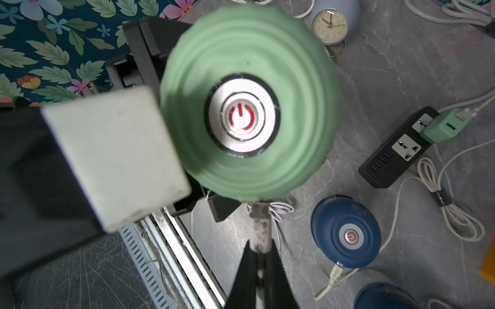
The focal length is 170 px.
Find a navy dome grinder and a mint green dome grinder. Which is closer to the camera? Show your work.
Navy dome grinder: at (346, 233), depth ≈ 22.5 cm
Mint green dome grinder: at (250, 93), depth ≈ 6.7 cm
Comparison: 6.7 < 22.5
Answer: mint green dome grinder
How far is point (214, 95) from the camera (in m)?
0.068
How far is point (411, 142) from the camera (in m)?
0.302
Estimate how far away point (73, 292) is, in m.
0.408
